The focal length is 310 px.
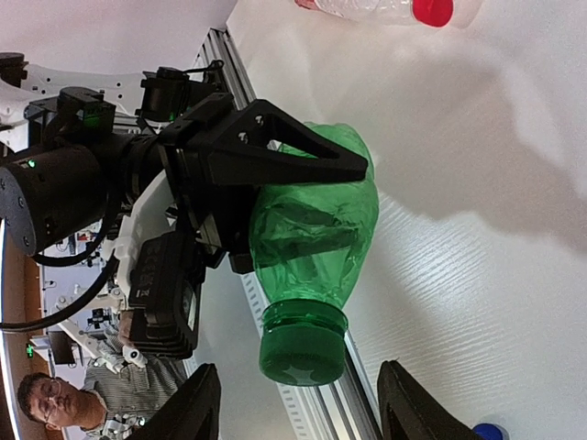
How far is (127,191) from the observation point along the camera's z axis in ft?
0.61

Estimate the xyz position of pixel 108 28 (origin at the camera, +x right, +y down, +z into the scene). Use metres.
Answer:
(-0.387, -0.394, 0.487)

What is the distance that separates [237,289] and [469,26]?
45.4cm

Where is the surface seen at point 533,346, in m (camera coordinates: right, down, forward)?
(0.166, 0.088, 0.161)

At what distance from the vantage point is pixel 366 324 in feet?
0.93

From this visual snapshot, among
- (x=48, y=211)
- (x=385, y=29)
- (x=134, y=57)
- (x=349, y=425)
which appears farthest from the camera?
(x=134, y=57)

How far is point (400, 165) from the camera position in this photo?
0.835 feet

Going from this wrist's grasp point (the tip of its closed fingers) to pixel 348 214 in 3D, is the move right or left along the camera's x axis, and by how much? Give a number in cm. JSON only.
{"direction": "right", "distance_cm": 2.3}

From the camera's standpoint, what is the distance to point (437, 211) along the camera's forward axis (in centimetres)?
22.8

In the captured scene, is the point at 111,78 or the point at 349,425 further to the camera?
the point at 111,78

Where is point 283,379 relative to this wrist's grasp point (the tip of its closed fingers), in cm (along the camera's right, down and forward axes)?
(-0.5, 0.2, 0.5)

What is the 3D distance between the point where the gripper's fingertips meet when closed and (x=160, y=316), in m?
0.05

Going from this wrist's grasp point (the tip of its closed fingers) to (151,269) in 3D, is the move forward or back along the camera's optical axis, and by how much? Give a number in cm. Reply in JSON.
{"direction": "forward", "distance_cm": 2.7}

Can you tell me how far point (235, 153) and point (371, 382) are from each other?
25.6cm

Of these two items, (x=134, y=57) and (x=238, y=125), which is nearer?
(x=238, y=125)

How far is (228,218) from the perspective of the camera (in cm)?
17.4

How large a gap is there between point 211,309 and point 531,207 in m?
0.54

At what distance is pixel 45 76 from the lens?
0.30 metres

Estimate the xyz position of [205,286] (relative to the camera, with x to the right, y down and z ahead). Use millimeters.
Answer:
(-172, 130, 578)

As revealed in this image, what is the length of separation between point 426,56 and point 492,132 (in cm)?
9.0

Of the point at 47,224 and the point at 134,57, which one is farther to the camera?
the point at 134,57

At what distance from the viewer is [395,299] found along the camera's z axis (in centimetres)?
25.8

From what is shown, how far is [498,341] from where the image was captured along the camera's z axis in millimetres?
183

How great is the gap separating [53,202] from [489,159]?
0.28 meters

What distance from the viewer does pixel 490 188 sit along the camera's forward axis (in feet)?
0.63

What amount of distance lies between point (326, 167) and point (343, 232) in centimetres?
3.3

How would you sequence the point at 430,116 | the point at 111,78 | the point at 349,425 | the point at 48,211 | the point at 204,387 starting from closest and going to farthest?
the point at 204,387
the point at 48,211
the point at 430,116
the point at 349,425
the point at 111,78
